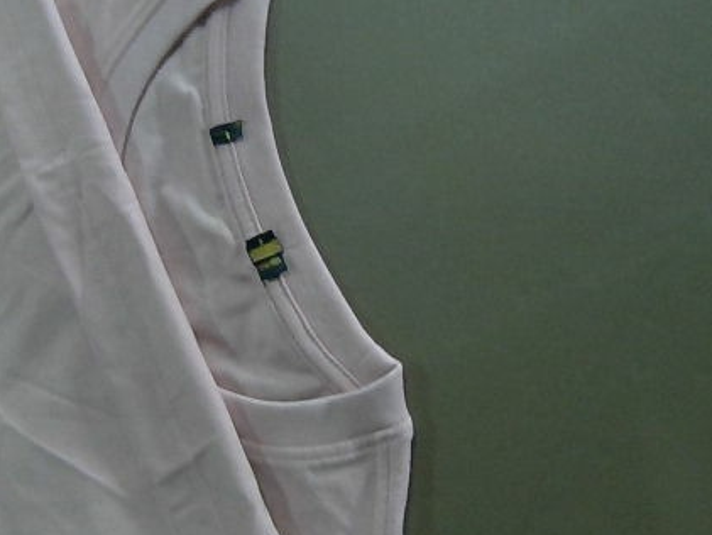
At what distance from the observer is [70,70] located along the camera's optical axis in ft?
1.031

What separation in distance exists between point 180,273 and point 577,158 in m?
0.152

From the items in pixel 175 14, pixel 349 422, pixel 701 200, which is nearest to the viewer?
pixel 701 200

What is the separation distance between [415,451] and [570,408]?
5.5 centimetres

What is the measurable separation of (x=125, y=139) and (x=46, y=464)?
12.9 centimetres

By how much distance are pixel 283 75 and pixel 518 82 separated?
0.087 metres

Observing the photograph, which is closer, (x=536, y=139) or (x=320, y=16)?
(x=536, y=139)

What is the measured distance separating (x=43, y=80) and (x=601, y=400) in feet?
0.809

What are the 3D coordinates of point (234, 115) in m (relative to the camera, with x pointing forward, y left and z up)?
(0.296, 0.046, 0.057)

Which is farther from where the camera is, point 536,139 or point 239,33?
point 239,33

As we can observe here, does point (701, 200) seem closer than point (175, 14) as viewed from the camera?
Yes

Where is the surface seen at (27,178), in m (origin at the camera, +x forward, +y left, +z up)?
(0.315, 0.131, 0.036)

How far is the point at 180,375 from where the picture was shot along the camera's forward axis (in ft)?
0.964

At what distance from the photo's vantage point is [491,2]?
27.7 centimetres

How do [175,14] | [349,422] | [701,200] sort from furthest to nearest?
[175,14], [349,422], [701,200]

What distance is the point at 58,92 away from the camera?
1.031 feet

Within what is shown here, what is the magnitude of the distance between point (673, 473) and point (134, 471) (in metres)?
0.192

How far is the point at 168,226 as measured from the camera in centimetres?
30.1

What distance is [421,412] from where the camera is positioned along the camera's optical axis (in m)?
0.275

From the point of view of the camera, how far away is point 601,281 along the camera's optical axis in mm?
263

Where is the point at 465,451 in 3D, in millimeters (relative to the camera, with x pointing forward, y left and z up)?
(270, -38, -63)

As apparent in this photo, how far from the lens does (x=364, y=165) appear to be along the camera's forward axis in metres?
0.285

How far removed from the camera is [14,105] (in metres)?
0.319
